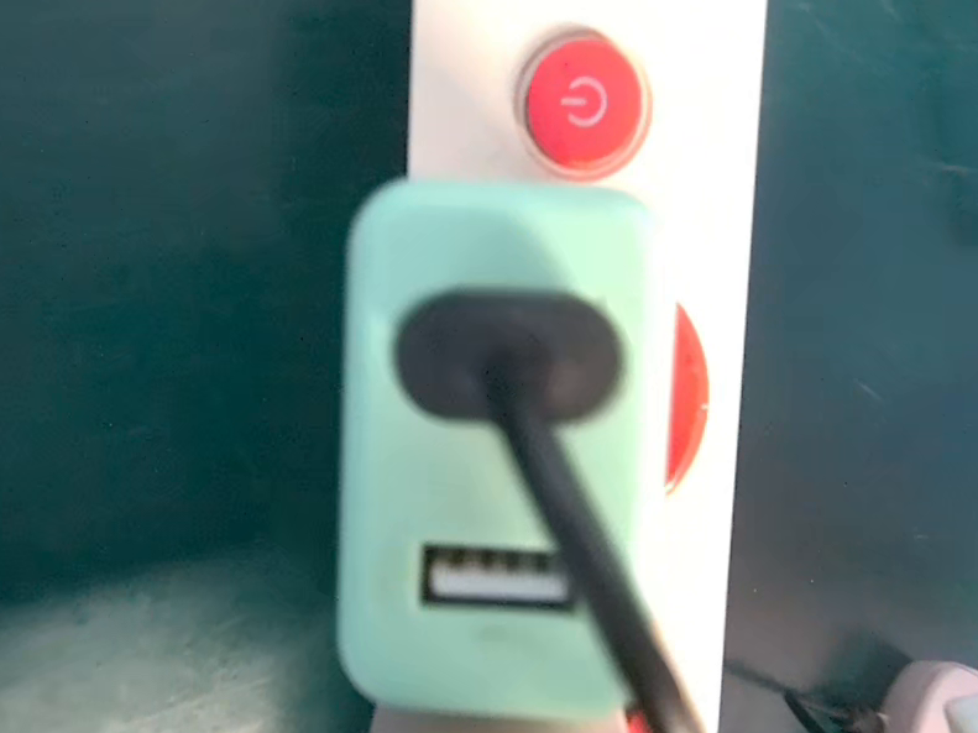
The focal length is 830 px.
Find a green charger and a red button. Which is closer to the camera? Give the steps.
Green charger: at (470, 637), depth: about 7.3 cm
Red button: at (585, 90), depth: about 9.8 cm
Compare the depths: 7.3 < 9.8
Answer: green charger
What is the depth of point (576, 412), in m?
0.068
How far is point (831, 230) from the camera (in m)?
0.206
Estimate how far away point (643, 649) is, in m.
0.070
